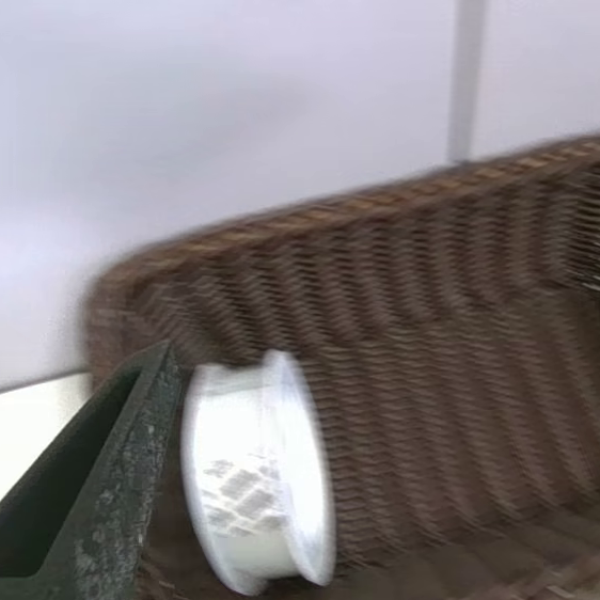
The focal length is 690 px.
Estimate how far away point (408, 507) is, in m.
0.367
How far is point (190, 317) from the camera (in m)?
0.353
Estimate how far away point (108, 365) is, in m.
0.302
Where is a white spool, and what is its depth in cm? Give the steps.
Pixel: (256, 482)
Opposite edges: (235, 370), (273, 578)
Apparent size = √((273 - 235)² + (578 - 370)²) = 211 px
Actual size ≈ 8.9 cm
Depth = focal length · actual size / apparent size = 690 · 8.9 / 211 = 29.1 cm
